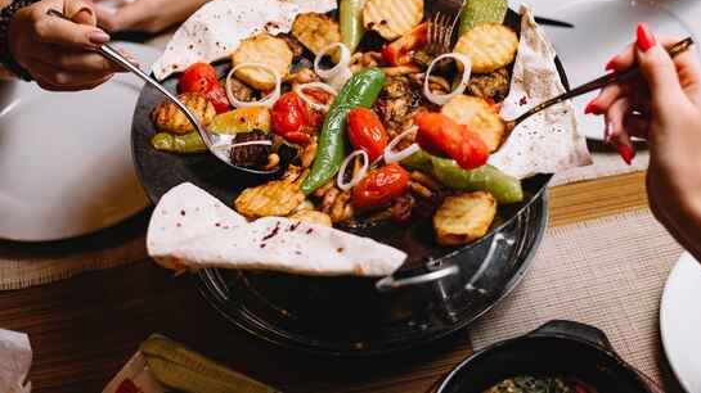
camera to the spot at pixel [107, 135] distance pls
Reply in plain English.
42 in, roughly.

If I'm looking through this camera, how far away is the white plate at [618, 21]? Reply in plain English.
The white plate at [618, 21] sits about 46 in away.

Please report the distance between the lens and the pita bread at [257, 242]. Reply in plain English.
Around 33 in.

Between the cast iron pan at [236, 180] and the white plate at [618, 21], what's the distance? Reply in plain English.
Straight line: 18 in.

